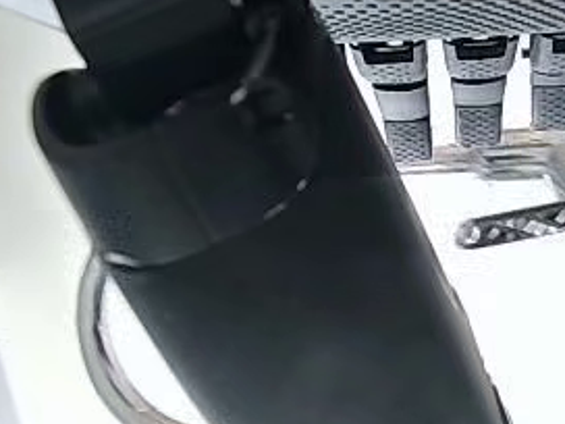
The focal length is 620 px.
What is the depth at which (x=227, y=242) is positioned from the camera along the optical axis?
6.4 cm

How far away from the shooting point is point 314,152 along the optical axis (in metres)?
0.060

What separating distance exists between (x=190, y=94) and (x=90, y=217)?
16 millimetres

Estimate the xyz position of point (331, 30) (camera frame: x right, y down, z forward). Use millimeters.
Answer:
(7, -26, 87)

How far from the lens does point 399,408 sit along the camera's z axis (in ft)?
0.227

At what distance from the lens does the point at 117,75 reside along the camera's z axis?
61mm

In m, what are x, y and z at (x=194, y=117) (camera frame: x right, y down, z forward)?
(-0.008, -0.008, 0.058)

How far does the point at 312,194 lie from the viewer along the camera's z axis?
6.2 centimetres

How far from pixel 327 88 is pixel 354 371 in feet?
0.100

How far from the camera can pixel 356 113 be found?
0.062 meters

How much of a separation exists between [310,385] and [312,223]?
0.063ft

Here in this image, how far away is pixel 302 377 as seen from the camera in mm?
69

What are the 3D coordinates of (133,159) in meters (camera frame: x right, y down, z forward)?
(-0.013, -0.005, 0.059)

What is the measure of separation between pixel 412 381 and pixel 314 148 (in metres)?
0.028

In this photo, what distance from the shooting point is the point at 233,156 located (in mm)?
59

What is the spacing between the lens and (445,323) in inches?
2.63
